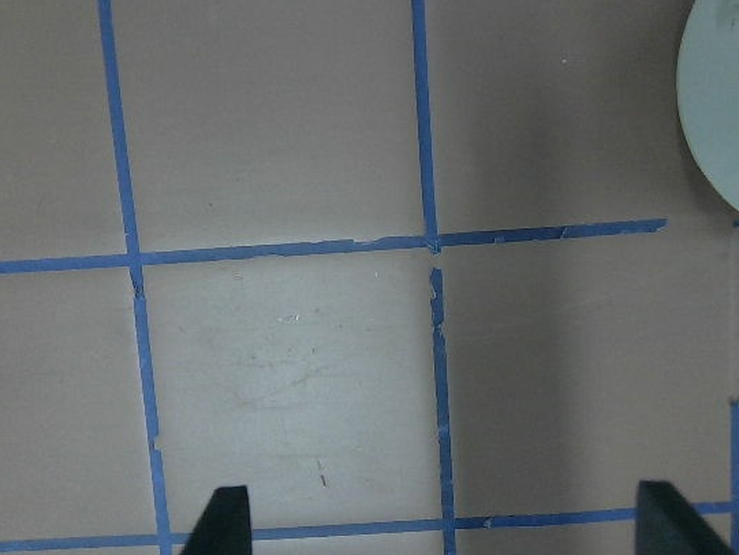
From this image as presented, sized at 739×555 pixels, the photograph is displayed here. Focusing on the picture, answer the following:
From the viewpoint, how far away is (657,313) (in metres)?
0.499

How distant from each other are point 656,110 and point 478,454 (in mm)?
308

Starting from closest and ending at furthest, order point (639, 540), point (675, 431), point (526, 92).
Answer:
point (639, 540) → point (526, 92) → point (675, 431)

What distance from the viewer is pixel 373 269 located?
50.5 cm

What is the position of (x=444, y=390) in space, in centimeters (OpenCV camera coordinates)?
(6.1, 9.2, 51.6)

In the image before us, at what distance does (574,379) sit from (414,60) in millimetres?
283

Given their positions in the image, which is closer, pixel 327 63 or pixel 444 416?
pixel 327 63

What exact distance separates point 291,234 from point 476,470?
0.247m

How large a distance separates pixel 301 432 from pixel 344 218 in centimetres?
18.1

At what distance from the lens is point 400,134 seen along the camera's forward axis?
1.603 ft

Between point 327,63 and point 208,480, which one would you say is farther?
point 208,480

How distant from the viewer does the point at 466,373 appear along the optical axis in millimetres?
513

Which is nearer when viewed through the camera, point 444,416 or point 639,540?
point 639,540

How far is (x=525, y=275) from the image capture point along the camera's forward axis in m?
0.500

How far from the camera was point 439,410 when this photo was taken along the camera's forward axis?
1.702 ft

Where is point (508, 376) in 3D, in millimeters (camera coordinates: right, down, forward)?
(113, 81, 512)

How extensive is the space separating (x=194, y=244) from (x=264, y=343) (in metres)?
0.097

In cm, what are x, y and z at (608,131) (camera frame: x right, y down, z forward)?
(18.5, -11.3, 48.1)

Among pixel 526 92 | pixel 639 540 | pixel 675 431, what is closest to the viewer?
pixel 639 540

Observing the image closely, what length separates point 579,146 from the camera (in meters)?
0.484

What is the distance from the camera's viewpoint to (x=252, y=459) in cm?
53.1

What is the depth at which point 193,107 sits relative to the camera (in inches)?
19.40

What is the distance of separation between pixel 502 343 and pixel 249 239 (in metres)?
0.219
